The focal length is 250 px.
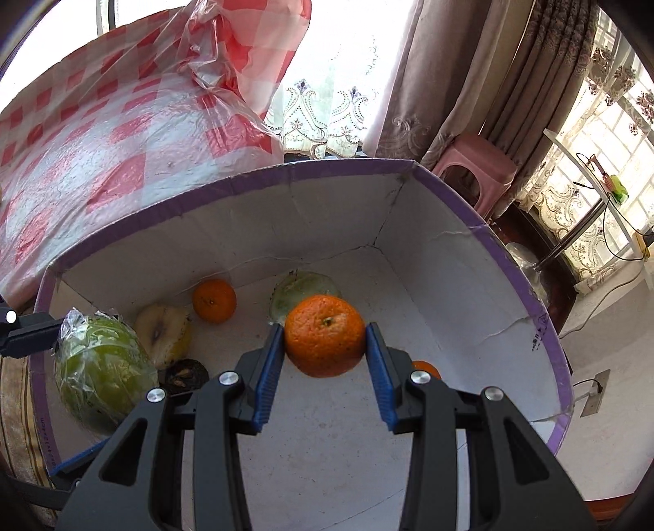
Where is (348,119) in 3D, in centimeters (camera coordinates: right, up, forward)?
(9.3, 62.4, 91.4)

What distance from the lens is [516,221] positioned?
1.227m

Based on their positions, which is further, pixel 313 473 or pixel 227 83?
pixel 227 83

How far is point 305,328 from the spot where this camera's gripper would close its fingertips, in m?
0.025

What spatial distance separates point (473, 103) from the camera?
0.625 m

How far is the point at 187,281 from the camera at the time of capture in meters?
0.190

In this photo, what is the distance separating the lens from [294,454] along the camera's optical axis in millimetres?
159

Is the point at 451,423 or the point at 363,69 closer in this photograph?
the point at 451,423

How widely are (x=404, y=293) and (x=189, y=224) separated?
20.6cm

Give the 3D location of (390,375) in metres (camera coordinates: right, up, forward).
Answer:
(0.022, -0.037, 0.079)

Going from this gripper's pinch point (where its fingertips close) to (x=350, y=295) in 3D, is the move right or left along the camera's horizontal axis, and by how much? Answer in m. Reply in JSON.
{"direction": "right", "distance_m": 0.022}

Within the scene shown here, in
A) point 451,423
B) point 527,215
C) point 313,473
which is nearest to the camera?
point 451,423

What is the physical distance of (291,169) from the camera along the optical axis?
0.525 ft

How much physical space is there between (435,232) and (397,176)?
0.184 feet

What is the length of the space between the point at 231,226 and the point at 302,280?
0.073 metres

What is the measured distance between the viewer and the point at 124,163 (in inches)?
5.89

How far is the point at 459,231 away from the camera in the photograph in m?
0.176

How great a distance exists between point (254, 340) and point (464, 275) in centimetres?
18.5

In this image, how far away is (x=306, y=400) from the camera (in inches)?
7.28

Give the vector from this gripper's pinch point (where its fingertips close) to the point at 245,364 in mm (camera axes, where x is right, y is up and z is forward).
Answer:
(-32, 0, -42)

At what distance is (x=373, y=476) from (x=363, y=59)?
1.070m

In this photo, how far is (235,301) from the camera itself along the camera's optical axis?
0.666ft

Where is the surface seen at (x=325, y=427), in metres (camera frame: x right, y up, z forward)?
(0.000, -0.128, 0.174)

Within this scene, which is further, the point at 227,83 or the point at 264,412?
the point at 227,83

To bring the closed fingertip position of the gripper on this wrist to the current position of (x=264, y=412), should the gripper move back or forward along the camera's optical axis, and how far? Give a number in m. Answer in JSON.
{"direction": "back", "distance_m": 0.058}

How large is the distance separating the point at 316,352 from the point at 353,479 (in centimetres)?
14.7

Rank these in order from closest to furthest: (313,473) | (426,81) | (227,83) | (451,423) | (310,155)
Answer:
1. (451,423)
2. (313,473)
3. (227,83)
4. (426,81)
5. (310,155)
